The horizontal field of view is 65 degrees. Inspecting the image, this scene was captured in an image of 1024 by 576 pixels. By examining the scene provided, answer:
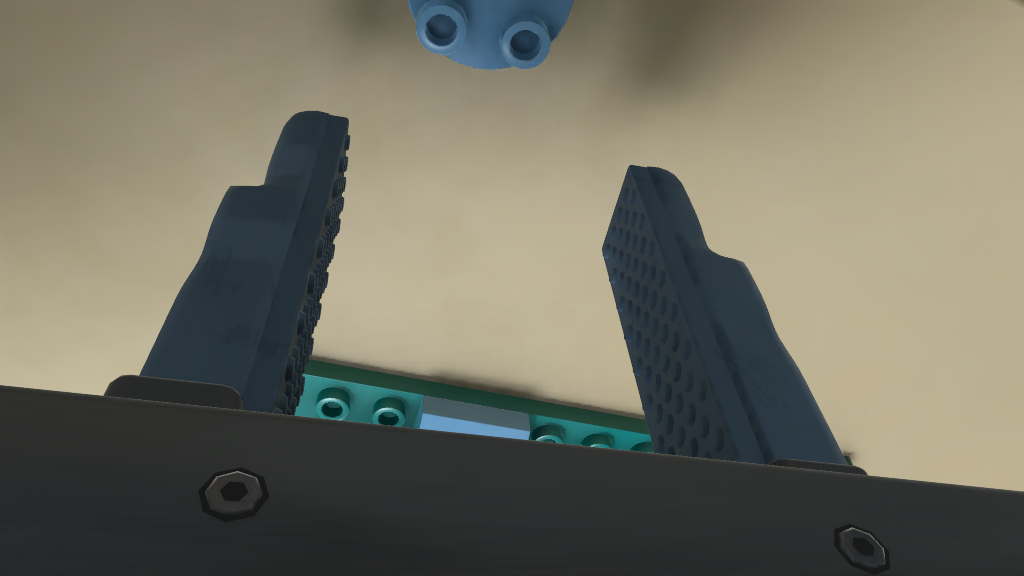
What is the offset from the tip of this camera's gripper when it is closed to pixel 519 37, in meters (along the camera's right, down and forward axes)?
(0.007, -0.029, 0.002)

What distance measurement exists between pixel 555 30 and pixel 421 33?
0.03 meters

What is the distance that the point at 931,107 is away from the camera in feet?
0.62

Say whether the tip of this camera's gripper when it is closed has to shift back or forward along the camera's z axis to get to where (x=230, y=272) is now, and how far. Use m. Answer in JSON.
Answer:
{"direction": "back", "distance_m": 0.053}

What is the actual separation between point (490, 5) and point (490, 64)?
0.45 inches

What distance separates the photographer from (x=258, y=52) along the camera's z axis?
0.17 m

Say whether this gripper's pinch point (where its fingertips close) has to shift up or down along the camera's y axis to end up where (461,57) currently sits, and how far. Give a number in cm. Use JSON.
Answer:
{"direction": "up", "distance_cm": 2.6}

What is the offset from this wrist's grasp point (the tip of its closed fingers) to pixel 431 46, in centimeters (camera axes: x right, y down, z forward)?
(-1.0, -2.6, -0.1)

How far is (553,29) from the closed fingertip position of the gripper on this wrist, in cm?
3.4

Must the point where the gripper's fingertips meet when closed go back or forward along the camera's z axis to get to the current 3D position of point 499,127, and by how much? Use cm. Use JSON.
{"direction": "forward", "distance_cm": 3.5}

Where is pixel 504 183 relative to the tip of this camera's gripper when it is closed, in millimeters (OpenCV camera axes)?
(4, -6, 44)

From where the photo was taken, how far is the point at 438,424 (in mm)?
223

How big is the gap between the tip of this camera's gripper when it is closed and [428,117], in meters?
0.04

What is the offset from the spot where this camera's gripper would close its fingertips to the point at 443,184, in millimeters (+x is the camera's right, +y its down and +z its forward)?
(-11, -6, 43)

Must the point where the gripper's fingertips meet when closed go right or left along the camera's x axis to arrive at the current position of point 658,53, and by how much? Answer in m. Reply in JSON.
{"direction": "right", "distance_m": 0.038}

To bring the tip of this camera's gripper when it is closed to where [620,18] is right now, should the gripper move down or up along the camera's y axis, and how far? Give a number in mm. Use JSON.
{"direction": "up", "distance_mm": 39}

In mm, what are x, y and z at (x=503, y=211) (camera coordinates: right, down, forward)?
(-2, -19, 200)

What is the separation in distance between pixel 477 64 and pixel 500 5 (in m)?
0.01

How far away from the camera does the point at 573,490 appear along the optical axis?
65 millimetres

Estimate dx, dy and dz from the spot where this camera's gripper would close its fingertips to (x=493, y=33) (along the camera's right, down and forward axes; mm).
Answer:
(2, -30, 2)
